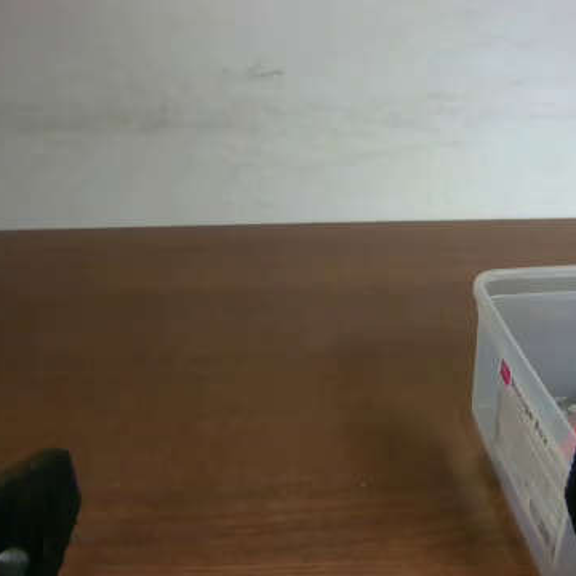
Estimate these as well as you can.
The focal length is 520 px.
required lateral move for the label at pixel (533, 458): right
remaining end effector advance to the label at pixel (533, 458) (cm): 10.7
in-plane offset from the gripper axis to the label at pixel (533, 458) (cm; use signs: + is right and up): 9.5, -10.0
